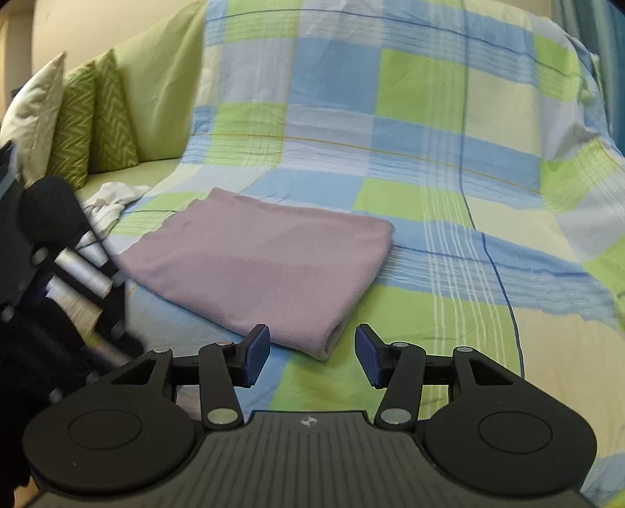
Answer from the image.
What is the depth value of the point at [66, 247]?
12.3 centimetres
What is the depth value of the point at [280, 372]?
19.2 centimetres
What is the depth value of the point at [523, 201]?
42.4 centimetres
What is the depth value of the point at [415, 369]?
8.1 centimetres
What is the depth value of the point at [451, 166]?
49.2 centimetres
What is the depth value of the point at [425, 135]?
49.4 centimetres
